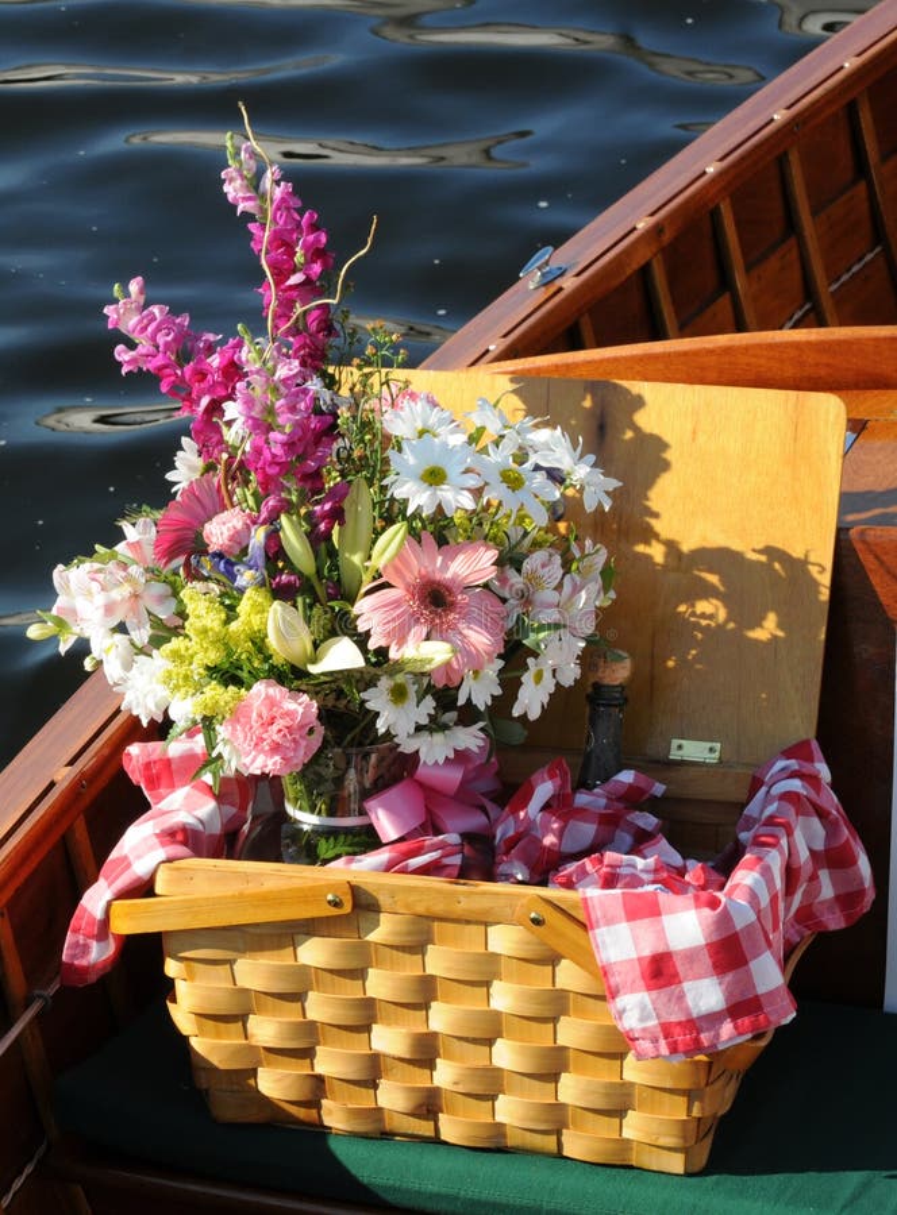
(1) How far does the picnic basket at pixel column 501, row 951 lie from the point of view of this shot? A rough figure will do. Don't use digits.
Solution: five feet
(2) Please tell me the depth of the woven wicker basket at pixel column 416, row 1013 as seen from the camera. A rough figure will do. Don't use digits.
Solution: six feet
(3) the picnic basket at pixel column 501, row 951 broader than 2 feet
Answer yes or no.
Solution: no
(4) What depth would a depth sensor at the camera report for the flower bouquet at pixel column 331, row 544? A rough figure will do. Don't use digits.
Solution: six feet
